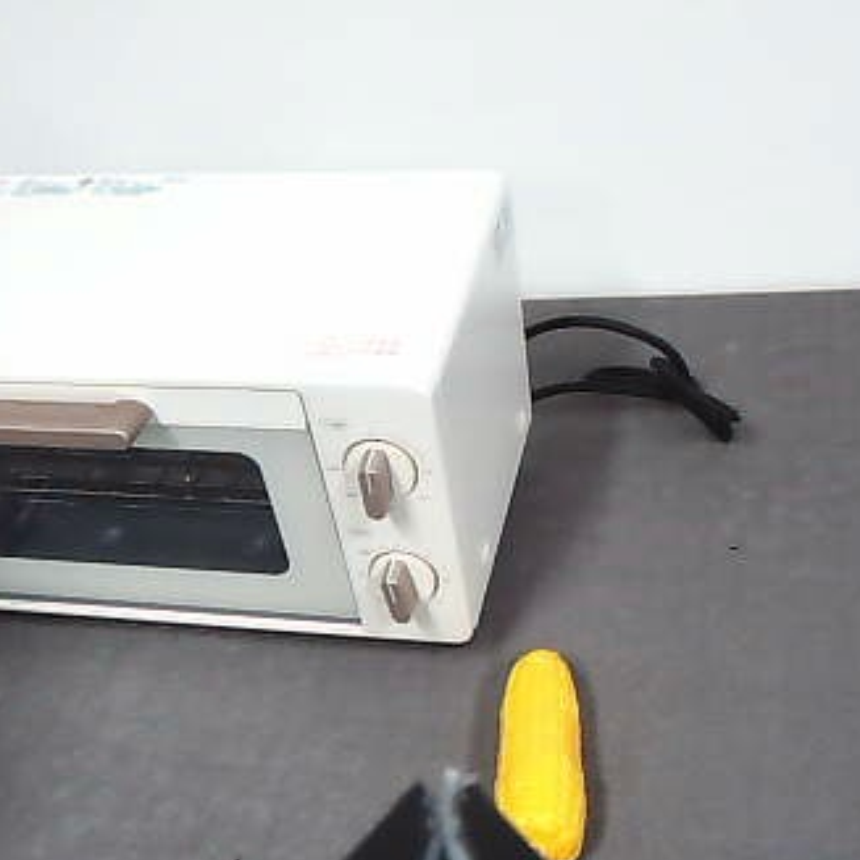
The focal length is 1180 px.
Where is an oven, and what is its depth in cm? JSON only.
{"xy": [172, 403], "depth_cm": 57.1}
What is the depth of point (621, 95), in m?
0.826
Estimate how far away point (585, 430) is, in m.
0.822
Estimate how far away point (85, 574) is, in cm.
68.3
